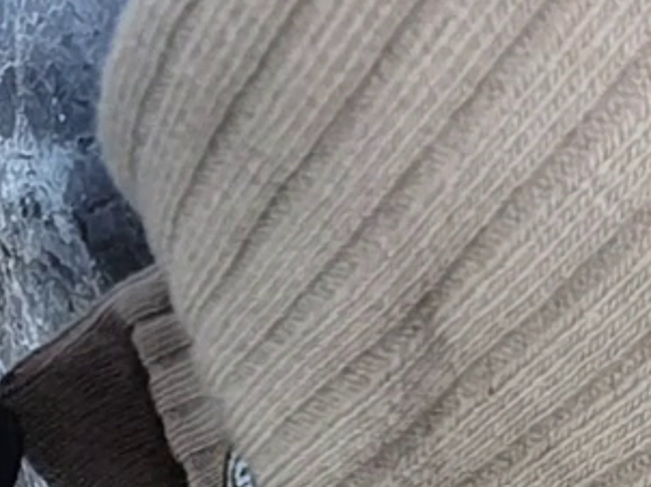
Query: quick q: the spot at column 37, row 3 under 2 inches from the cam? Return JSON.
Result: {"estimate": false}
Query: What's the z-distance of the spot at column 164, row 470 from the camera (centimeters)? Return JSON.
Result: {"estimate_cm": 9.7}
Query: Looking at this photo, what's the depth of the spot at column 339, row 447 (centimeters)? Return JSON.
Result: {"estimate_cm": 6.6}
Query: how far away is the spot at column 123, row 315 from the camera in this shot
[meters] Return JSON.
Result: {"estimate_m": 0.103}
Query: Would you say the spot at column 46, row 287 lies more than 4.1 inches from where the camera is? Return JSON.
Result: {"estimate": true}
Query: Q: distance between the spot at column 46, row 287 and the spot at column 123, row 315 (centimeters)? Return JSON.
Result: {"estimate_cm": 4.1}
